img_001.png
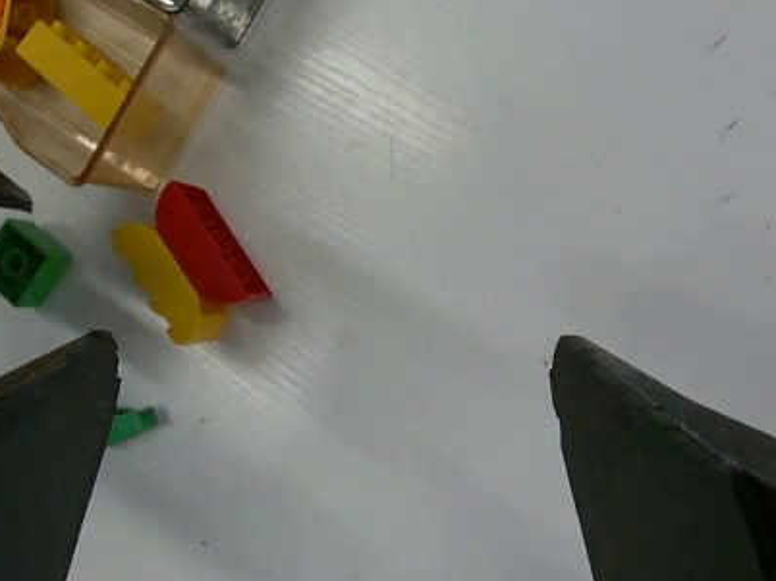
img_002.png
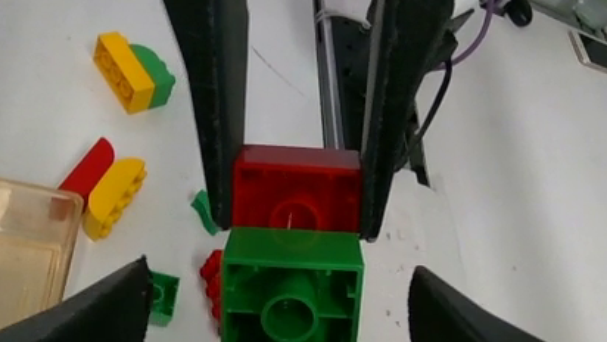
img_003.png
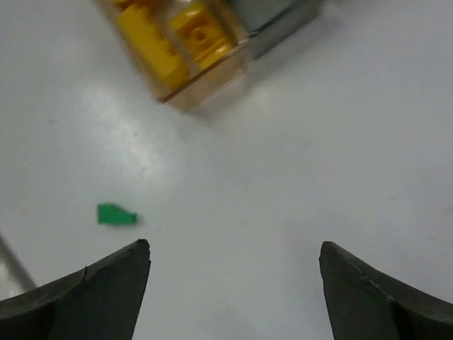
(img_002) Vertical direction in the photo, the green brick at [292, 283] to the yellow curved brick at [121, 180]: up.
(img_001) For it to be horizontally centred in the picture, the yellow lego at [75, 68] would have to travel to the right.
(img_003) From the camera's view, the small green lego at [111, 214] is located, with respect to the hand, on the left.
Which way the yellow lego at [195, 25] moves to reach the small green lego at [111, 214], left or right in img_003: left.
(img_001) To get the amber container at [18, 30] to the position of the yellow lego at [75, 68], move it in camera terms 1.4 inches right, 0.9 inches down and 0.7 inches back.
